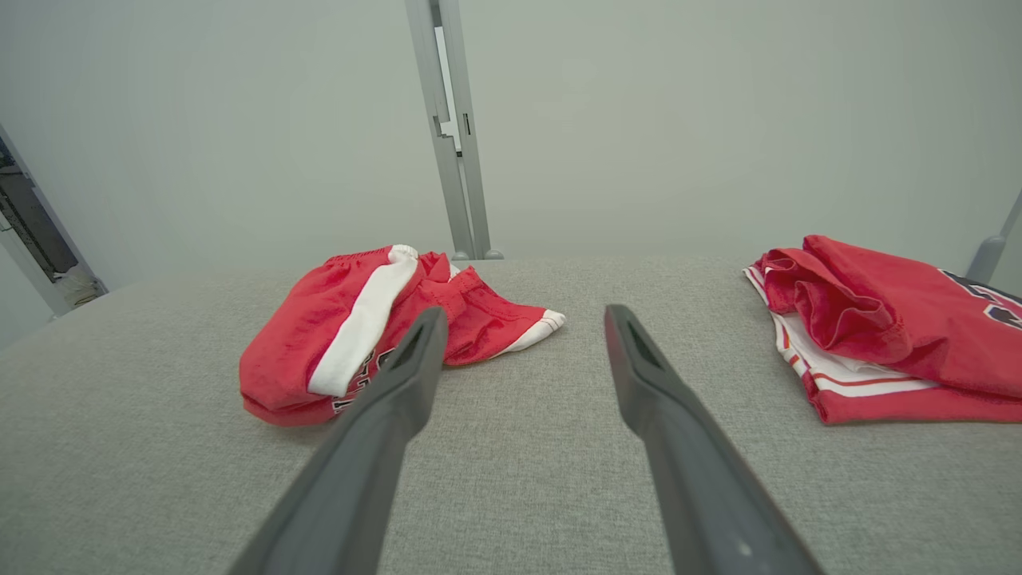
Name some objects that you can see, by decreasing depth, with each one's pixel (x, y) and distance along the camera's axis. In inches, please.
gray metal post: [460, 235], 32.1 in
gray metal post: [458, 84], 26.5 in
red jersey: [913, 318], 9.2 in
red jersey: [841, 390], 9.2 in
red jersey: [327, 340], 9.1 in

